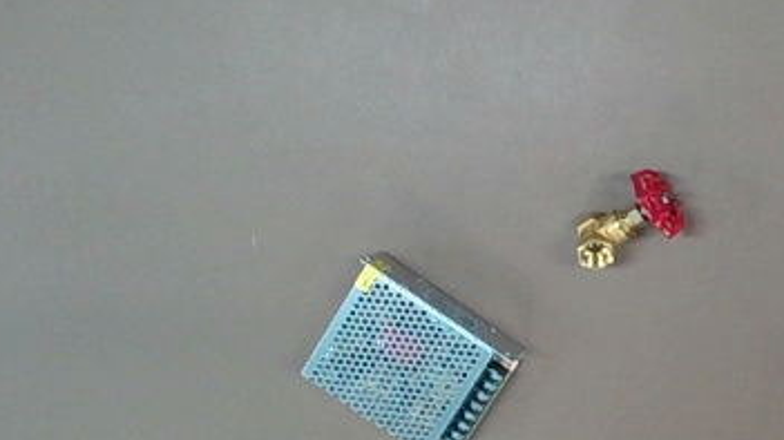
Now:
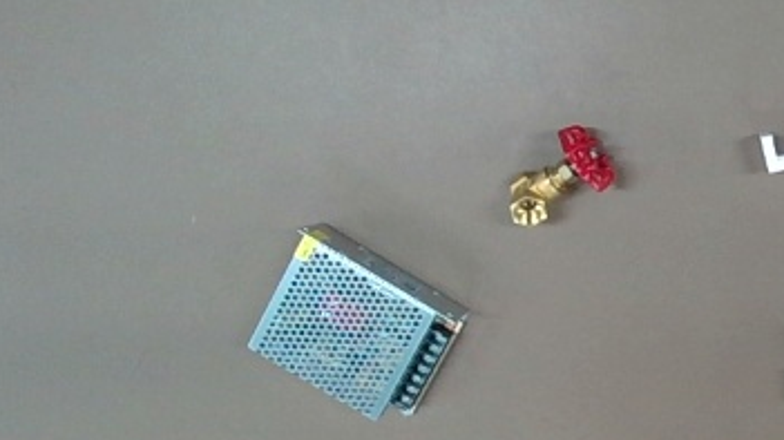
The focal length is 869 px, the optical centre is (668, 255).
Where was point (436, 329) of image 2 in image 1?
[492, 367]
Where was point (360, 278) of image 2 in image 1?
[420, 311]
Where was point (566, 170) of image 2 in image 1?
[636, 215]
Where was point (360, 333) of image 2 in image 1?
[416, 367]
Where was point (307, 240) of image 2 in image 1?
[368, 269]
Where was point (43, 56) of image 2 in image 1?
[118, 70]
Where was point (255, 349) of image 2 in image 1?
[308, 377]
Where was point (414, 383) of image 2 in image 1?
[465, 419]
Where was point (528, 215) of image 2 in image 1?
[594, 258]
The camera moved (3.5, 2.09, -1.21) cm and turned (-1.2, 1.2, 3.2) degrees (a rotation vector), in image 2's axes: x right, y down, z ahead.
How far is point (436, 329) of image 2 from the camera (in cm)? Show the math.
In image 1: (492, 367)
Lens distortion: small
Without the rotation = (492, 367) rotated by (1.2, -1.2, -3.2) degrees = (480, 359)
Disparity in x = 480 - 436 = 44 px
Pixels from centre = 480 - 668 = -188 px
Depth = (focal length * move right - pixels from centre * move ahead) / disparity = (869 * 3.5 - (-188) * (-1.21)) / 44 = (3041.5 - 227.48) / 44 = 2814.02 / 44 = 64.0 cm
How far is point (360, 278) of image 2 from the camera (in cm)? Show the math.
In image 1: (420, 311)
Lens distortion: small
Without the rotation = (420, 311) rotated by (1.2, -1.2, -3.2) degrees = (404, 307)
Disparity in x = 404 - 360 = 44 px
Pixels from centre = 404 - 668 = -264 px
Depth = (focal length * move right - pixels from centre * move ahead) / disparity = (869 * 3.5 - (-264) * (-1.21)) / 44 = (3041.5 - 319.44) / 44 = 2722.06 / 44 = 61.9 cm
